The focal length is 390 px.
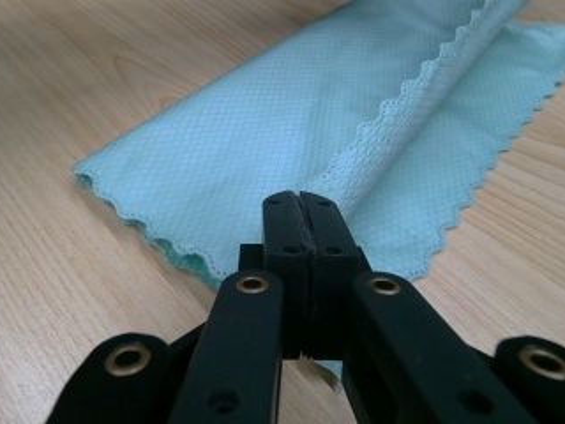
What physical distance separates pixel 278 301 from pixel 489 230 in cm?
11.4

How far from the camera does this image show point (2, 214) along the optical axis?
0.139 meters

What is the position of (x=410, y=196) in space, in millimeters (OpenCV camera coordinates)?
(51, -6, 155)

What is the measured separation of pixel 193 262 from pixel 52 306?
4.9 centimetres

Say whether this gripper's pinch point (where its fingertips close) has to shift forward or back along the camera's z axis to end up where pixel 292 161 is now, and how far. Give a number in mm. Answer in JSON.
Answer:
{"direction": "forward", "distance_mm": 46}

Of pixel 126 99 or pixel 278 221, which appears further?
pixel 126 99

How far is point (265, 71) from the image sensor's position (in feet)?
0.603

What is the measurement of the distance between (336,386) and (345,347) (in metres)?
0.041

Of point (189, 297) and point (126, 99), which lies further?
point (126, 99)

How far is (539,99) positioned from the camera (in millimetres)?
198

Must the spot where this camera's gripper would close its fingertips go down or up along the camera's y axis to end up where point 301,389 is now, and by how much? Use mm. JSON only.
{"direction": "down", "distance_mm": 45}

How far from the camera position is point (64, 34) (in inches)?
8.26

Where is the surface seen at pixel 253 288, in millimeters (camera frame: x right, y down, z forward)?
(-6, 15, 72)

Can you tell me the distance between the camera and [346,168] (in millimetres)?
130

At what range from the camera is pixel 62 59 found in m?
0.197

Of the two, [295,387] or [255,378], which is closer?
[255,378]

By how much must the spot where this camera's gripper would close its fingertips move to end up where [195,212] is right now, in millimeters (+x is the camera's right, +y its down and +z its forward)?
(-34, -6, 20)

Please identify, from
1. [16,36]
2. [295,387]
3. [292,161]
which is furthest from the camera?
[16,36]

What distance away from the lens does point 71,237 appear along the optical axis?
135mm

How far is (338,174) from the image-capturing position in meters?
0.130

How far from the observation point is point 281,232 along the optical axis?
8.7 cm

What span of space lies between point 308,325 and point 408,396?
0.030 metres

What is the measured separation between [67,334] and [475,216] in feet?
0.496

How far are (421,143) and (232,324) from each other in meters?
0.141

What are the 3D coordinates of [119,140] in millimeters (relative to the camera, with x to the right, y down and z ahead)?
(-67, -29, 155)

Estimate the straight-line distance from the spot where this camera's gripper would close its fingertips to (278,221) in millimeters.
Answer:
21

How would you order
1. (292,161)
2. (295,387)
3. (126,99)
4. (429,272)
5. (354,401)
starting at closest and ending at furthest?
(354,401), (295,387), (429,272), (292,161), (126,99)
